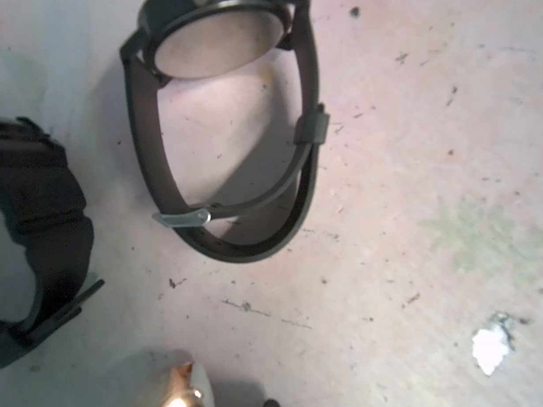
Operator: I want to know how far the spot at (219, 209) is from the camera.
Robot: Close to 0.081 meters.
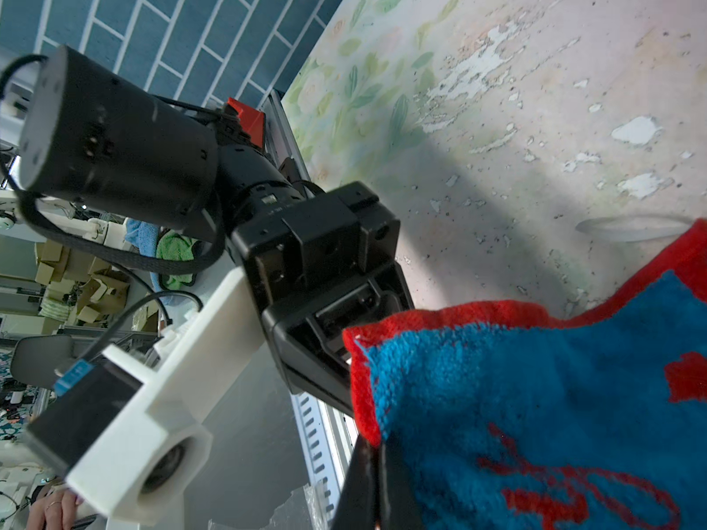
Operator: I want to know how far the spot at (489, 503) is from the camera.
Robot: Close to 0.080 meters.
